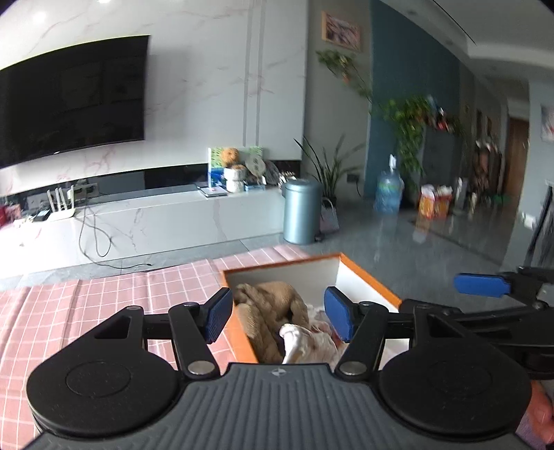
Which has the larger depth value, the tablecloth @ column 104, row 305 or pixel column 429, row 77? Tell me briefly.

I think pixel column 429, row 77.

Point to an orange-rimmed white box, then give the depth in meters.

column 367, row 277, 0.4 m

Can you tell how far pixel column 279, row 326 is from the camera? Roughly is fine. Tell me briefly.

0.3 m from the camera.

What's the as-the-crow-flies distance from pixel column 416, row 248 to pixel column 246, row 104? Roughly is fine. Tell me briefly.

The distance is about 1.6 m.

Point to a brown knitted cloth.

column 270, row 305

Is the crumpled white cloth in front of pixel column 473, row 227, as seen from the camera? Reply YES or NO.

YES

